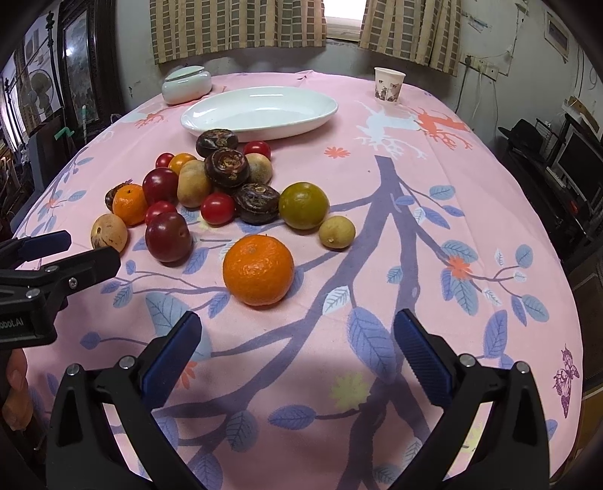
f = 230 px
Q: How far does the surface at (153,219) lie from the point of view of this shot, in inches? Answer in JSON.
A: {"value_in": 6.2}
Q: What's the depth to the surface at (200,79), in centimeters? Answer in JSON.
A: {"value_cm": 43.3}
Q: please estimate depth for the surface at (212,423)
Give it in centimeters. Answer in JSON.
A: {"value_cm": 10.1}
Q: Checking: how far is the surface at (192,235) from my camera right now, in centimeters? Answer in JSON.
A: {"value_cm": 19.1}
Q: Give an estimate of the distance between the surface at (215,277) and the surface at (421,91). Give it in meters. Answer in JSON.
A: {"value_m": 0.781}
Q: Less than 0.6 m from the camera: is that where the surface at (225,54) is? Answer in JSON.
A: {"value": false}
